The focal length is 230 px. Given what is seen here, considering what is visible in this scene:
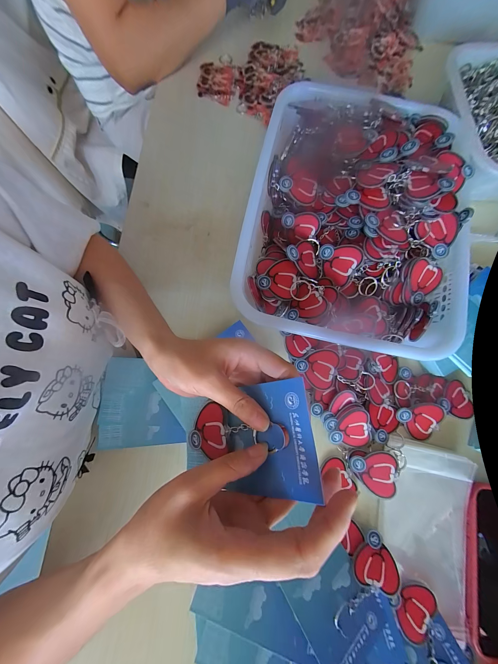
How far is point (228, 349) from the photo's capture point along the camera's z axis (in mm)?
191

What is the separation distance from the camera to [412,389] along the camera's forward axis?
0.311 meters

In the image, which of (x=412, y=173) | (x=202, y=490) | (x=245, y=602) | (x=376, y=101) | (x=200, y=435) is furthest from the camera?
(x=376, y=101)

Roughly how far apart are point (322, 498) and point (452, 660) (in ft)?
0.992

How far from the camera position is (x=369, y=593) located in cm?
25.0

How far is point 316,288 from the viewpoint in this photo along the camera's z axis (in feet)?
0.915

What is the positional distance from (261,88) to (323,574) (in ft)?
2.312

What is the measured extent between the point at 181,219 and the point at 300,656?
21.21 inches

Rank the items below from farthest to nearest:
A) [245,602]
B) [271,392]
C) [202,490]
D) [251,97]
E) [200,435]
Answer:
[251,97] > [245,602] > [200,435] > [271,392] > [202,490]

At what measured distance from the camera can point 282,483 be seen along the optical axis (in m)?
0.165

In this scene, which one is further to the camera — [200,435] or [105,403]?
[105,403]

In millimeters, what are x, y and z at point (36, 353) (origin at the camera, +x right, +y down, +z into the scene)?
(-165, 16, 182)

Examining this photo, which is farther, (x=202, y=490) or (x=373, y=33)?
(x=373, y=33)

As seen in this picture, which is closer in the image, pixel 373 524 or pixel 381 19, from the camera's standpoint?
pixel 373 524

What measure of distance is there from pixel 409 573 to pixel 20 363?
0.440 m

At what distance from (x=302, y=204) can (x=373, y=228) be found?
0.096 metres

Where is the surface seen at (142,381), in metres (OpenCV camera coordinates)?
(-0.133, 0.062, 0.292)

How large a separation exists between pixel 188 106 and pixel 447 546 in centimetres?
77.4

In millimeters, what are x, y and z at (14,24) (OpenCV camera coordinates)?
(-590, -774, 590)

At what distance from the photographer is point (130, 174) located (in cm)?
75.0

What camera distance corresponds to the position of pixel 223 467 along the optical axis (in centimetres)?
16.0

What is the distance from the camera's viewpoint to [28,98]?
57.5cm

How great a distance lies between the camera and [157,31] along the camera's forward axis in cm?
38.2
